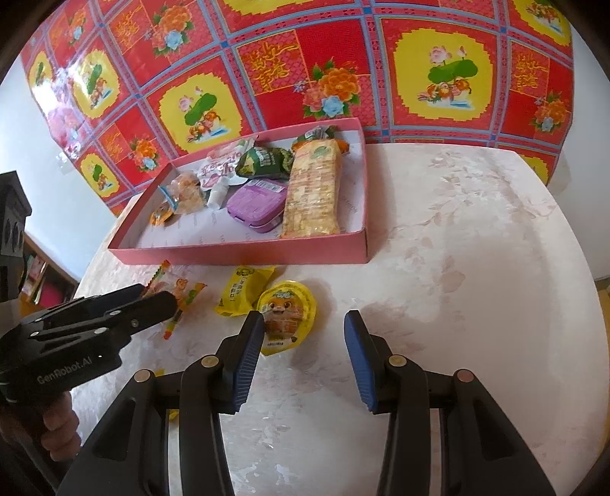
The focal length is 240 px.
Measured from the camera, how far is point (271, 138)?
25.7cm

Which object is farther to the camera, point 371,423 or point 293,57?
point 293,57

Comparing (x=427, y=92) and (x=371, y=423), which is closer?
(x=371, y=423)

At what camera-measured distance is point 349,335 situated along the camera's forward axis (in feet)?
0.33

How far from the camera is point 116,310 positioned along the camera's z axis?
0.10 metres

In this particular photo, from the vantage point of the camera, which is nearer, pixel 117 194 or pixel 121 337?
pixel 121 337

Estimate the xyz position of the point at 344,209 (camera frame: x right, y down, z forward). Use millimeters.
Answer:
(30, -37, 182)

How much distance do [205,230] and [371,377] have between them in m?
0.20

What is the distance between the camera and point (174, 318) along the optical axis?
0.15 meters

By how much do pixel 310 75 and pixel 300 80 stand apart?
0.042 ft

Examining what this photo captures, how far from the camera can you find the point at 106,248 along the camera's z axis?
0.879 ft

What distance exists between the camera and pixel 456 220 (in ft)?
0.49

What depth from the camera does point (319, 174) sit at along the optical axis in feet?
0.55

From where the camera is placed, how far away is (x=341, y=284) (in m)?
0.15

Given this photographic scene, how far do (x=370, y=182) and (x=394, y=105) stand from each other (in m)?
0.10

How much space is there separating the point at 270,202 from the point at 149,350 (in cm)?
15.9

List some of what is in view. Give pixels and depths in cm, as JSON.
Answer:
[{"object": "round jelly cup", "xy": [286, 317], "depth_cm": 12.3}]

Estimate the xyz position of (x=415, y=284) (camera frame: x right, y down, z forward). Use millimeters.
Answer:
(67, 18, 133)
